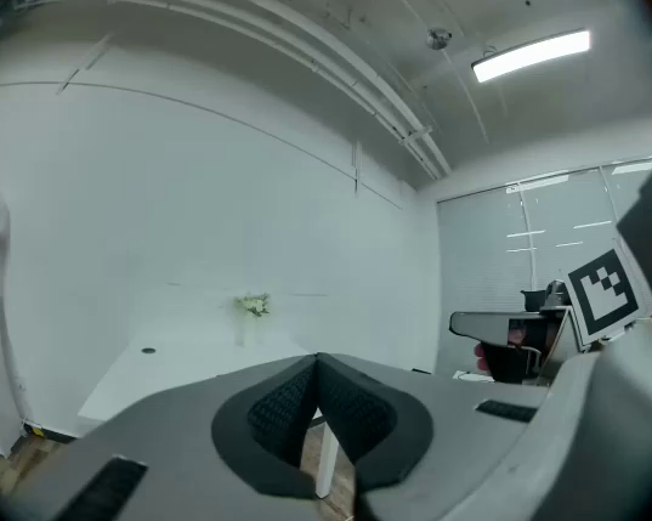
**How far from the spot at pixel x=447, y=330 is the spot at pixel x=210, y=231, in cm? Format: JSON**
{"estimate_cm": 272.3}

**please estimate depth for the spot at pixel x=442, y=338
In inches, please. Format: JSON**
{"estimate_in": 81.9}

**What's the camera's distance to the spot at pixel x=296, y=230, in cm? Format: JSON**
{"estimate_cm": 126.9}

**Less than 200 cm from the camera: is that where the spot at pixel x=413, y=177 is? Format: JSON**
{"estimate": false}

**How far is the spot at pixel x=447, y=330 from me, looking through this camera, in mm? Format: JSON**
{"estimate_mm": 2056}

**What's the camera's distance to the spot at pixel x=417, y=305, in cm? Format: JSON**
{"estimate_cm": 232.4}

